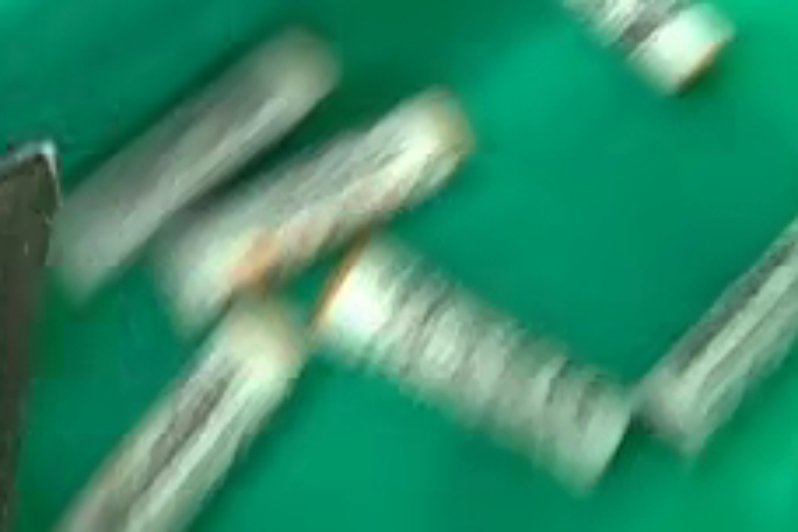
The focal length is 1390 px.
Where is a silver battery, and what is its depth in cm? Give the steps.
Location: (736, 344)
Edges: (725, 290), (789, 349)
Apparent span = √((789 − 725)² + (349 − 290)²) = 87 px
Physical span ≈ 1.5 cm
Depth = focal length × physical span ÷ apparent span = 1390 × 1.5 ÷ 87 = 24.0 cm
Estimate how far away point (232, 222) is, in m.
0.22
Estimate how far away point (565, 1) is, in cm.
24.9
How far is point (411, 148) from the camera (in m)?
0.23
